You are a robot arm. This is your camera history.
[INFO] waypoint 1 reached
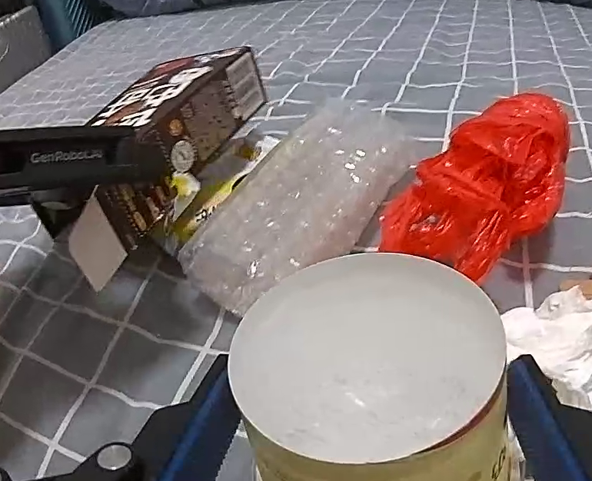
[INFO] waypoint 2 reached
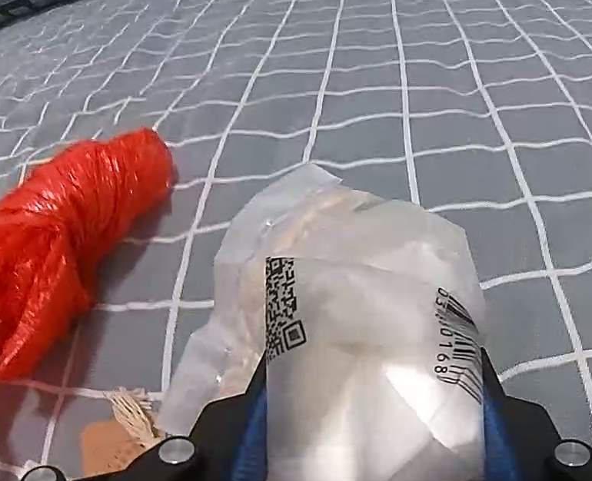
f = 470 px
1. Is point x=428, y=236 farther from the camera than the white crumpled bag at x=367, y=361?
Yes
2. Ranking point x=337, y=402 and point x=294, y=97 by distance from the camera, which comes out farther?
Point x=294, y=97
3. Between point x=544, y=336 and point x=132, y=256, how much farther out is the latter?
About 62 mm
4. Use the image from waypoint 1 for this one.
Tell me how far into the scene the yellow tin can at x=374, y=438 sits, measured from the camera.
About 82 mm
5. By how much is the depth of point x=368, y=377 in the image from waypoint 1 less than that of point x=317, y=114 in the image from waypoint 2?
164 mm
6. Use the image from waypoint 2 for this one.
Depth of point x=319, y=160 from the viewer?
About 225 mm
